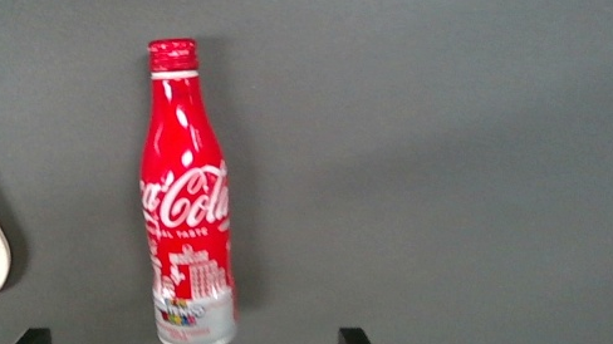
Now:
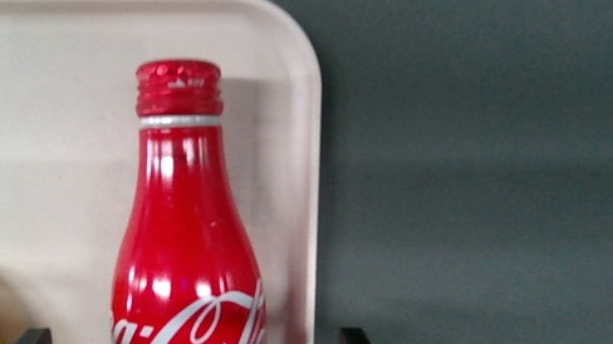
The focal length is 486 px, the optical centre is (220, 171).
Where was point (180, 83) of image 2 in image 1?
moved
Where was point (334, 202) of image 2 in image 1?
out of view
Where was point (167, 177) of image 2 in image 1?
moved
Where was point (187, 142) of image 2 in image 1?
moved
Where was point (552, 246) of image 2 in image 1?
out of view
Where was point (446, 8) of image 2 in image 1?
out of view
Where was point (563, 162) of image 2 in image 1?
out of view
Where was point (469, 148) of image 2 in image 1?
out of view
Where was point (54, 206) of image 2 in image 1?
out of view
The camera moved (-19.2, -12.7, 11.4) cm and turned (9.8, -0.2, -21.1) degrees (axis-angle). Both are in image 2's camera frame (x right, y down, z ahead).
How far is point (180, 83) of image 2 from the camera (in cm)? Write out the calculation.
In image 1: it moved, so can't triangulate
Depth by eye ≈ 15.0 cm
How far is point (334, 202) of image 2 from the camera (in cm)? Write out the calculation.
In image 1: out of view, so can't triangulate
Depth by eye ≈ 19.1 cm
